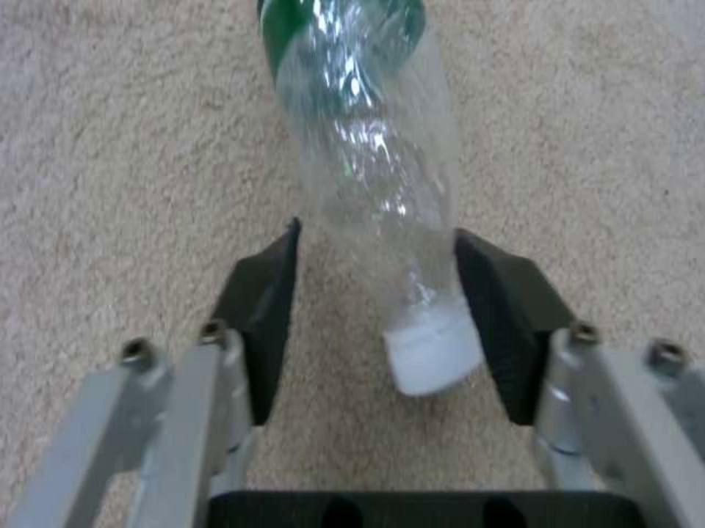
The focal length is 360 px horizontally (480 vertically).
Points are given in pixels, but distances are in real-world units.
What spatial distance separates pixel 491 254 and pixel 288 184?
0.088 metres

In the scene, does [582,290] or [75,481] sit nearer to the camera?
[75,481]

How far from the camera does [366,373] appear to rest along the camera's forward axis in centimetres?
15.0

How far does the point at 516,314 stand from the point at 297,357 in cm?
8.7

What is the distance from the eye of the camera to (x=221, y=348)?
0.257 feet

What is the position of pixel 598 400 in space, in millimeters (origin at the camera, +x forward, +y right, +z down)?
(72, 49, 20)

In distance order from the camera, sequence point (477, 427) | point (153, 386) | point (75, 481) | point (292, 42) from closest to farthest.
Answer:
1. point (75, 481)
2. point (153, 386)
3. point (292, 42)
4. point (477, 427)

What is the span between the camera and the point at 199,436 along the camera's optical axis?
61 mm

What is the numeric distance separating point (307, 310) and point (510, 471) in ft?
0.325

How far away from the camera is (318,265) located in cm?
15.5

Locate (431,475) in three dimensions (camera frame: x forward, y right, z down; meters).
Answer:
(0.146, 0.031, 0.063)

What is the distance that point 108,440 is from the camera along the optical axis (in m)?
0.065

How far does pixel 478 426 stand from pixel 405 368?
0.048 meters

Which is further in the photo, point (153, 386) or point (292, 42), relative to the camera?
point (292, 42)

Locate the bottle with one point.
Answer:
(371, 169)

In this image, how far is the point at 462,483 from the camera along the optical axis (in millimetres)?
147

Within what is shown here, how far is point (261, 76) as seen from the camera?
162 millimetres

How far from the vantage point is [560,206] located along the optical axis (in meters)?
0.174
